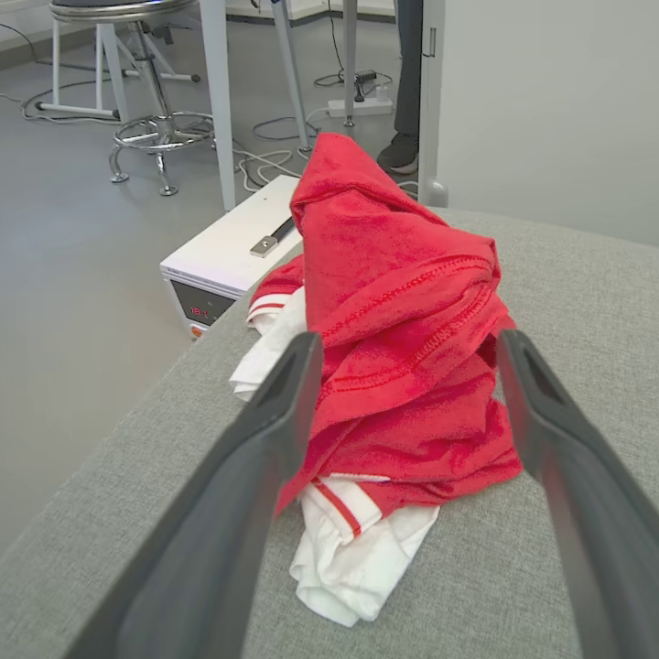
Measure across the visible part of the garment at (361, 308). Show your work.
True size ≈ 20.2 cm
Edges: (321, 134), (417, 550)
Size in pixels = √((417 − 321)² + (550 − 134)²) = 427 px
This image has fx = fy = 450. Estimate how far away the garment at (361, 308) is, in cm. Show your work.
Distance = focal length × true size ÷ size in pixels = 450 × 20.2 ÷ 427 = 21.3 cm
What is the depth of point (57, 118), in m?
1.738
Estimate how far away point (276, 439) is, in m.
0.075
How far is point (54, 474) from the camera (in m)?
0.664
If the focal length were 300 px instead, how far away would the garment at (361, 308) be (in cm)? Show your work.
Distance = focal length × true size ÷ size in pixels = 300 × 20.2 ÷ 427 = 14.2 cm
